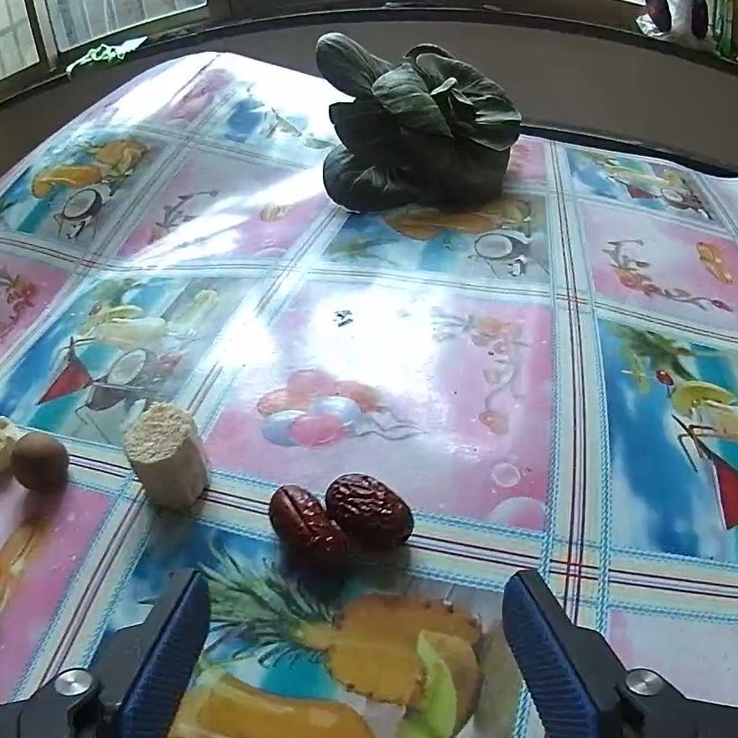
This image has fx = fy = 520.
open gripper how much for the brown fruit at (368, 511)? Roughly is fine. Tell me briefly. The brown fruit at (368, 511): about 0.02 meters.
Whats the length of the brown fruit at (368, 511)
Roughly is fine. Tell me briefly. About 0.03 meters, I think.
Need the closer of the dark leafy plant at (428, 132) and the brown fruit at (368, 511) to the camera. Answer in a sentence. The brown fruit is nearer.
